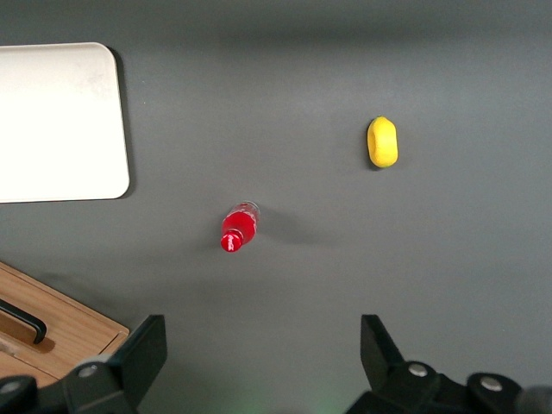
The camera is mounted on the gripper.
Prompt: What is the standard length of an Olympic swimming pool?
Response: An Olympic swimming pool is 50 metres long.

Prompt: How far is the surface at <183, 352> away from the yellow lemon @ <382, 141> (cm)?
Response: 56.1 centimetres

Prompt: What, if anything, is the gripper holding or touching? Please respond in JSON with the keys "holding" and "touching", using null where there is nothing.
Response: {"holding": null, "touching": null}

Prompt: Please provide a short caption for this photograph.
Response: Gripper above objects on grey surface

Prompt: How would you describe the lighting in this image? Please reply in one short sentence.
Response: The lighting is fairly soft, with the top edge of the scene appearing darker.

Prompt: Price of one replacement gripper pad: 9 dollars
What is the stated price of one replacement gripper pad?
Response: 9 dollars

